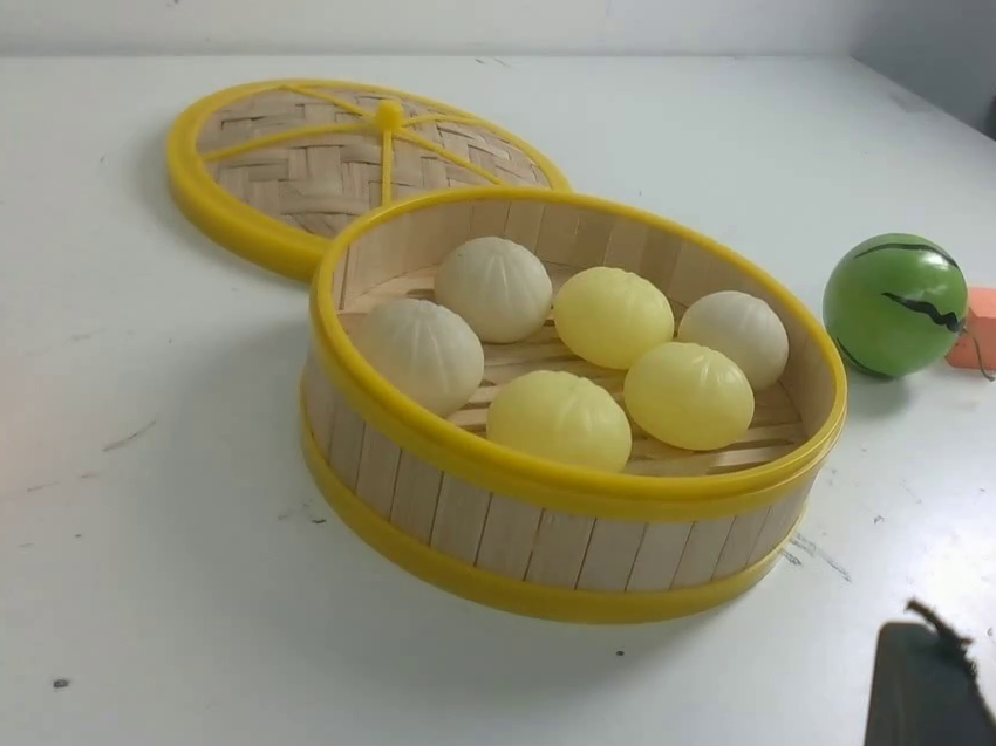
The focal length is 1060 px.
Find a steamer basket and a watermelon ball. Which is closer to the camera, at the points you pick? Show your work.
Steamer basket: pixel (564, 542), depth ≈ 36.3 cm
Watermelon ball: pixel (898, 288), depth ≈ 54.2 cm
Comparison: 36.3 < 54.2
Closer to the camera: steamer basket
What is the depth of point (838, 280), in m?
0.565
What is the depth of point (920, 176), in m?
0.882
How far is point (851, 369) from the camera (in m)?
0.591
